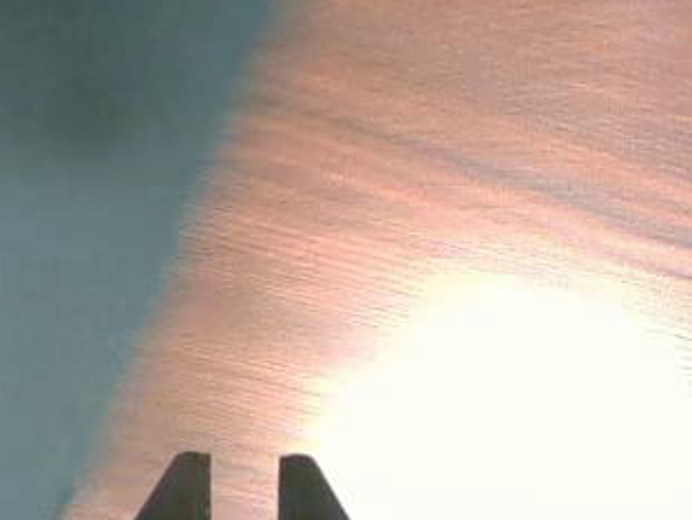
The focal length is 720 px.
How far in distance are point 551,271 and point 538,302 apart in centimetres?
1.1

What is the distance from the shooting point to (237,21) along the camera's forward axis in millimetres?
207

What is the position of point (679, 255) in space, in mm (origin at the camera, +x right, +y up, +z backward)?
(105, 2, -246)

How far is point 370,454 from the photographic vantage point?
0.255 meters

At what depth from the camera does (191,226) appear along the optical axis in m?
0.223

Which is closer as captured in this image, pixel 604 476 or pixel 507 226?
pixel 507 226

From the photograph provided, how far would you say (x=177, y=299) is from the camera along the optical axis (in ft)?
0.758

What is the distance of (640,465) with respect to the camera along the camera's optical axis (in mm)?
267

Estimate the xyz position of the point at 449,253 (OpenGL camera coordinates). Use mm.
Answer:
(32, 2, -237)

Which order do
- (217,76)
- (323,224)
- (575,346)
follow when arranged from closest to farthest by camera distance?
1. (217,76)
2. (323,224)
3. (575,346)

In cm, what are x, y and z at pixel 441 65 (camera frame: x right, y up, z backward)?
(2.8, 5.9, -21.9)

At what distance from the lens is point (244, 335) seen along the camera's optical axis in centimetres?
23.7

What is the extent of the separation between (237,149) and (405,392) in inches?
3.92

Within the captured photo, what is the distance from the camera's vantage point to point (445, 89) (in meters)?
0.222

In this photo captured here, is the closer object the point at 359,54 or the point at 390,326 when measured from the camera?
the point at 359,54

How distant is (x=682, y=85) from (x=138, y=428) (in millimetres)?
206

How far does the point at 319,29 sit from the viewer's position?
0.212 metres

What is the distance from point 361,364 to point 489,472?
0.061 meters

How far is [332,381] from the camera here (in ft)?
0.805

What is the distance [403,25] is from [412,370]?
11.1 cm

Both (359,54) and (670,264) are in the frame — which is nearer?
(359,54)

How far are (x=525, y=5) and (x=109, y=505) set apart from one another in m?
0.216

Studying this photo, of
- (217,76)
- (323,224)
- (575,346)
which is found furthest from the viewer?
(575,346)
